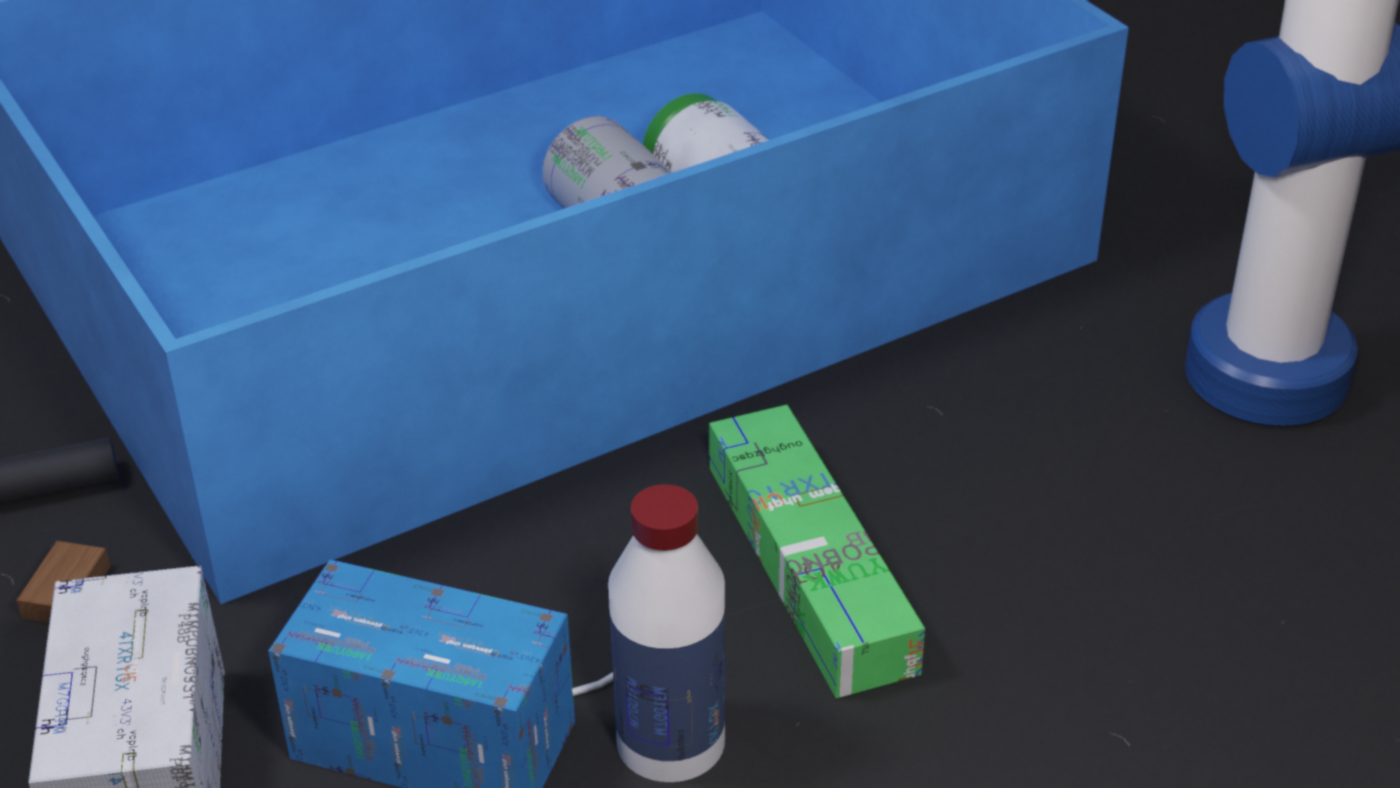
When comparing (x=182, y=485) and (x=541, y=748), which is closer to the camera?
(x=541, y=748)

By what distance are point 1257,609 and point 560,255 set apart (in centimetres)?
41.4

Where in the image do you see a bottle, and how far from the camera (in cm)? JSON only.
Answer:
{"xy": [668, 641], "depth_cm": 94.4}

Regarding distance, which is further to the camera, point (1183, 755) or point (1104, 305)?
point (1104, 305)

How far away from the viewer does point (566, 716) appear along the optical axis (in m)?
1.019

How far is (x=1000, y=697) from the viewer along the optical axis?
104.6cm

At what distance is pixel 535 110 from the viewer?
1.488 meters

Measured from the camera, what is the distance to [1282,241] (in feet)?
3.779

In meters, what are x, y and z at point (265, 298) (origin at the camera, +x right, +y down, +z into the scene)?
(-0.276, -0.061, 1.313)

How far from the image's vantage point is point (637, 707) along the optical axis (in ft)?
3.210

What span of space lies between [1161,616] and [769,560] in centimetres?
20.9

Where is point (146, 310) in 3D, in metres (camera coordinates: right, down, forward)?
(-0.274, -0.041, 1.024)

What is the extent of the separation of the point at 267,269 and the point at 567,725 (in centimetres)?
45.2

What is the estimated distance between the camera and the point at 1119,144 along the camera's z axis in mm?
1451

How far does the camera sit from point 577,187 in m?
1.324

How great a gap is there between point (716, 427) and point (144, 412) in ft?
1.022

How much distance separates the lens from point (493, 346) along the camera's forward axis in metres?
1.106

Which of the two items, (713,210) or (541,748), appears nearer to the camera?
(541,748)
